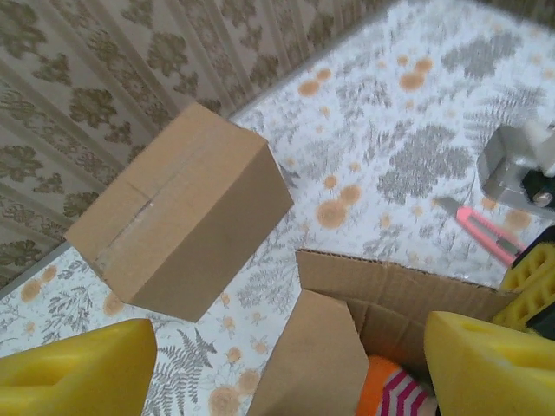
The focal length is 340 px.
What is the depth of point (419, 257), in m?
0.447
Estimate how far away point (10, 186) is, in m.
0.523
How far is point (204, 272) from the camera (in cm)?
41.6
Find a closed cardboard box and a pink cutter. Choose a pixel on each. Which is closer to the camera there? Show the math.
Closed cardboard box: at (178, 212), depth: about 37.4 cm
Pink cutter: at (486, 231), depth: about 43.2 cm
Comparison: 37.4 < 43.2
Answer: closed cardboard box
